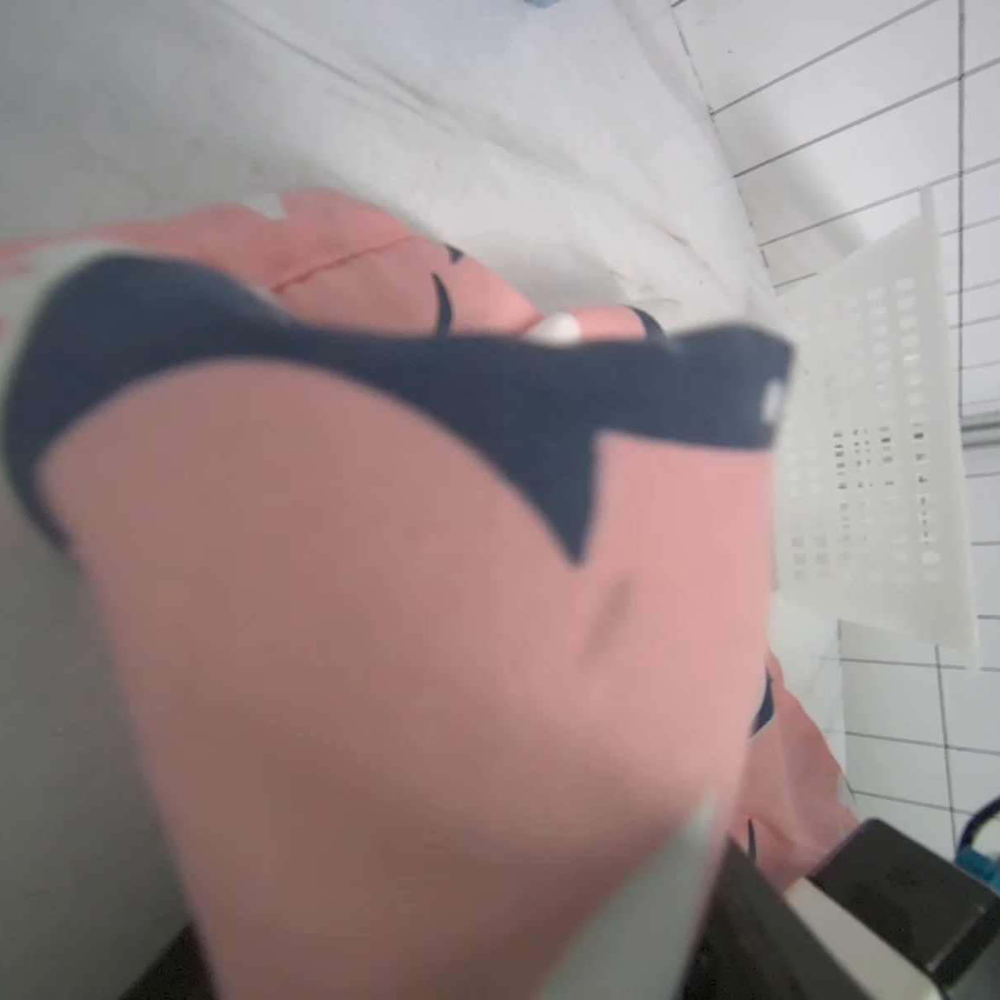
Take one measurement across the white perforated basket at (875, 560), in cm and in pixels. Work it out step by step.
True span ≈ 21.9 cm
Edges: (849, 258), (878, 627)
Span in pixels = √((878 − 849)² + (627 − 258)²) = 370 px
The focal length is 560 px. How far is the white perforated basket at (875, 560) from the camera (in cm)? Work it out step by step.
Depth = focal length × true span / span in pixels = 560 × 21.9 / 370 = 33.1 cm
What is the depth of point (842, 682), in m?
0.650
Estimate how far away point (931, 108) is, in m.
0.369
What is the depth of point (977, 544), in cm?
60.9
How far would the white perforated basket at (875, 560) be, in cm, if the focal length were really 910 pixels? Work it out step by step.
Depth = focal length × true span / span in pixels = 910 × 21.9 / 370 = 53.9 cm
